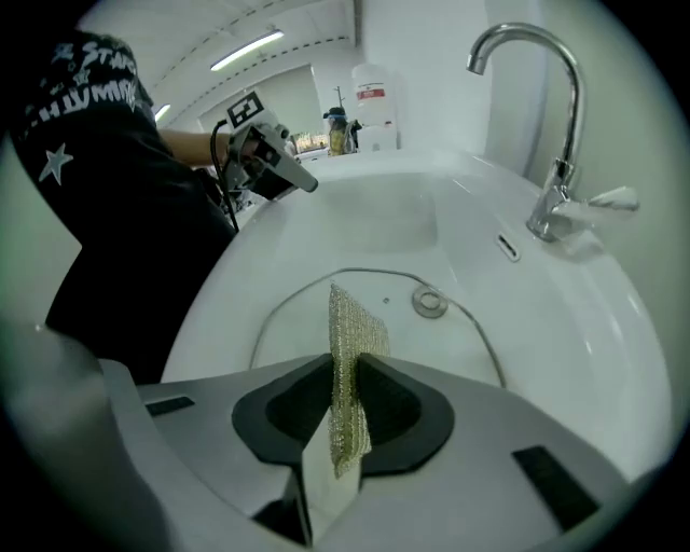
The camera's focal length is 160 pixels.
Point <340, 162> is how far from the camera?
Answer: Maybe 18.2 in.
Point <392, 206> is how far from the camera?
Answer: Maybe 16.2 in.
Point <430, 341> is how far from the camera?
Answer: Maybe 8.9 in.
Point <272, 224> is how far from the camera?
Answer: Maybe 10.0 in.
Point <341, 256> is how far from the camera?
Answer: Maybe 14.5 in.
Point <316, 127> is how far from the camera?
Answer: Maybe 107.9 in.
